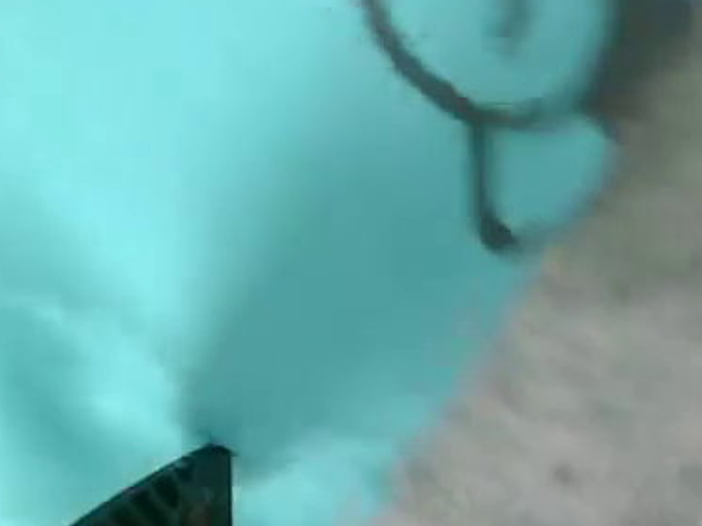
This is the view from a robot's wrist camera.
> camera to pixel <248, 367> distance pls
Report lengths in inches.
5.8 inches
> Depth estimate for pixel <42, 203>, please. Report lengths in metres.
0.128 metres
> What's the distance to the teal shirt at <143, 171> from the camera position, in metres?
0.127 metres
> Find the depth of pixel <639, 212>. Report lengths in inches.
5.4 inches
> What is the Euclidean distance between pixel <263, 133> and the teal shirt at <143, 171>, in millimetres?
19 millimetres
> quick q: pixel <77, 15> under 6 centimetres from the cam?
no
